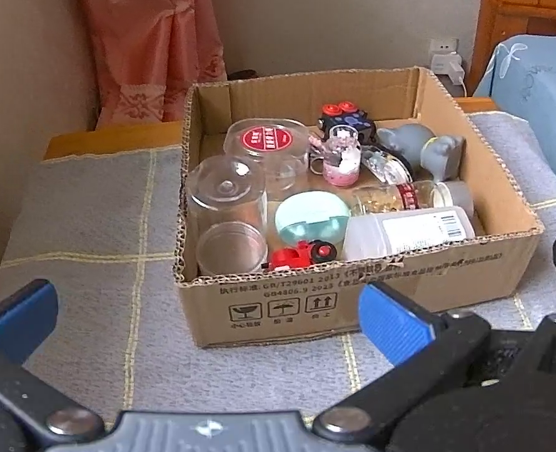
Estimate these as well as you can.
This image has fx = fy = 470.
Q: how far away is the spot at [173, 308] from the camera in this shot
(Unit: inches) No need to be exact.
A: 13 in, roughly.
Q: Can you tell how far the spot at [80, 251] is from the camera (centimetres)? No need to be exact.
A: Estimated at 38 cm.
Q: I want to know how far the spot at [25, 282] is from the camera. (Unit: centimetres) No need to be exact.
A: About 35 cm.
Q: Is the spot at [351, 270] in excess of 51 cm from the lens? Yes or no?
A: No.
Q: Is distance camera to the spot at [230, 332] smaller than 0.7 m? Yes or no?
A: Yes.
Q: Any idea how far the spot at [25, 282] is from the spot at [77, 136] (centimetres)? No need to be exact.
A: 22 cm or so.
